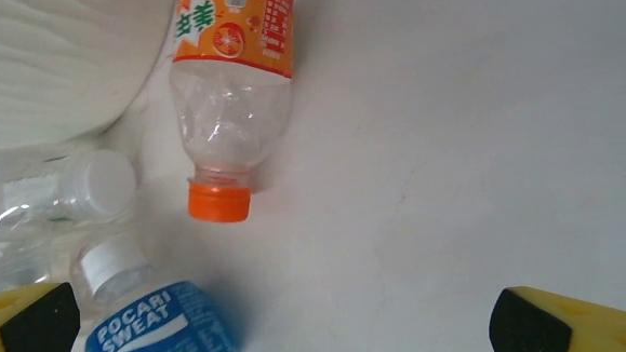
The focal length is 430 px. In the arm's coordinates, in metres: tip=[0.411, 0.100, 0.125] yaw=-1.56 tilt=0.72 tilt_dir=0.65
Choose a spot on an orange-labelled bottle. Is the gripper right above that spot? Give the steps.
Orange-labelled bottle: pixel (231, 56)
Going straight down, the gripper lands at: (396, 248)
Offset right in the picture ≈ -0.054 m
Offset up in the picture ≈ 0.081 m
Picture right, in the arm's axes = (cos(yaw), sin(yaw)) = (cos(-1.56), sin(-1.56)) = (0.011, -1.000)
Picture up, in the arm's axes = (-sin(yaw), cos(yaw)) = (1.000, 0.011)
Move = offset right × picture right + offset up × picture up = -0.054 × (0.011, -1.000) + 0.081 × (1.000, 0.011) = (0.080, 0.055) m
Target = tip + move = (0.411, 0.100) + (0.080, 0.055) = (0.491, 0.155) m
Length of the move = √(0.080² + 0.055²) = 0.097 m
Lined up (within 0.02 m)? 0.097 ≥ 0.02, so no
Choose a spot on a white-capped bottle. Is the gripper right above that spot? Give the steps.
White-capped bottle: pixel (96, 186)
Going straight down, the gripper lands at: (396, 248)
Offset right in the picture ≈ -0.155 m
Offset up in the picture ≈ 0.028 m
Picture right, in the arm's axes = (cos(yaw), sin(yaw)) = (cos(-1.56), sin(-1.56)) = (0.011, -1.000)
Picture up, in the arm's axes = (-sin(yaw), cos(yaw)) = (1.000, 0.011)
Move = offset right × picture right + offset up × picture up = -0.155 × (0.011, -1.000) + 0.028 × (1.000, 0.011) = (0.026, 0.155) m
Target = tip + move = (0.411, 0.100) + (0.026, 0.155) = (0.437, 0.255) m
Length of the move = √(0.026² + 0.155²) = 0.157 m
Lined up (within 0.02 m)? 0.157 ≥ 0.02, so no
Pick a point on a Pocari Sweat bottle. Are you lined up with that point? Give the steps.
Pocari Sweat bottle: pixel (161, 348)
Going straight down, the gripper lands at: (396, 248)
Offset right in the picture ≈ -0.090 m
Offset up in the picture ≈ -0.044 m
Picture right, in the arm's axes = (cos(yaw), sin(yaw)) = (cos(-1.56), sin(-1.56)) = (0.011, -1.000)
Picture up, in the arm's axes = (-sin(yaw), cos(yaw)) = (1.000, 0.011)
Move = offset right × picture right + offset up × picture up = -0.090 × (0.011, -1.000) + (-0.044) × (1.000, 0.011) = (-0.045, 0.090) m
Target = tip + move = (0.411, 0.100) + (-0.045, 0.090) = (0.366, 0.190) m
Length of the move = √((-0.045)² + 0.090²) = 0.101 m
Lined up (within 0.02 m)? 0.101 ≥ 0.02, so no
